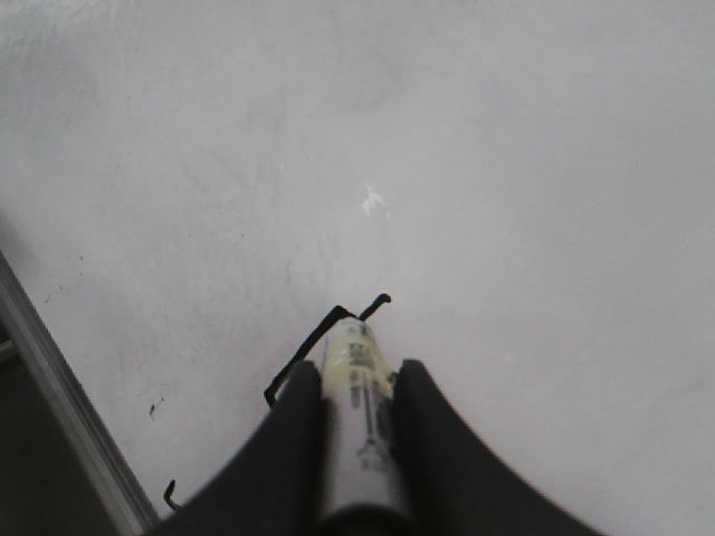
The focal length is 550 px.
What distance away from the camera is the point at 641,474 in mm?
150

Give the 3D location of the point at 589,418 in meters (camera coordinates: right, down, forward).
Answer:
(0.065, 0.046, 0.158)

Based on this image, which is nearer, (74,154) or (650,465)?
(650,465)

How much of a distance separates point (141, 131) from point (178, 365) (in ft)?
0.37

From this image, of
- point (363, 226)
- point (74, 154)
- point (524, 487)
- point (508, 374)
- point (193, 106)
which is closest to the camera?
point (524, 487)

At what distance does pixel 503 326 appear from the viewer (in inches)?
6.77

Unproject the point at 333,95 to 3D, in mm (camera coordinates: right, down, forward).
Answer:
(-11, -62, 213)

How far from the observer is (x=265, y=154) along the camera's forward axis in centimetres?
22.5

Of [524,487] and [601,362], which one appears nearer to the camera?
[524,487]

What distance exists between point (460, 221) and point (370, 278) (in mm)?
38

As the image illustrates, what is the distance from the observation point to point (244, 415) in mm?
216

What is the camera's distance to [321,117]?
0.21 meters

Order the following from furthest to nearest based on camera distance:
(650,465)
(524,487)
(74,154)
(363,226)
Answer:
(74,154) > (363,226) > (650,465) > (524,487)

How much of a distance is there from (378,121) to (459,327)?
0.08 meters

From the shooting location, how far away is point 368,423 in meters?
0.09

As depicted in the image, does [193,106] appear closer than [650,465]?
No

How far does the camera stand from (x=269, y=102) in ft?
0.74

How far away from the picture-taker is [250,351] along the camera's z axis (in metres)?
0.22

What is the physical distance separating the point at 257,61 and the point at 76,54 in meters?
0.12

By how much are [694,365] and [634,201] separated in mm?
48

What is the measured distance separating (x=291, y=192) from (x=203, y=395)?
9.1 centimetres

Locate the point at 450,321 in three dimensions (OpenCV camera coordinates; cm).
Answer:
(2.9, 2.1, 18.0)

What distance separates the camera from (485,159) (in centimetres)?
18.1
